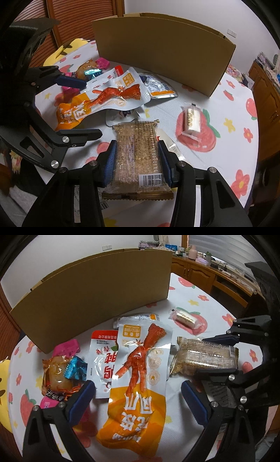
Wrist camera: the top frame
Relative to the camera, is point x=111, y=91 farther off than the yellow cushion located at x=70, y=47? no
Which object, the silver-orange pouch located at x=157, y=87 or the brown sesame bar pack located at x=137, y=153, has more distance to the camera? silver-orange pouch
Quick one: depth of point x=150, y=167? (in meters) 0.081
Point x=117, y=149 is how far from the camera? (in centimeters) 9.8
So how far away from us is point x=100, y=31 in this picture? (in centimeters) 17.8
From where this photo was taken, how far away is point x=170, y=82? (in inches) 7.6
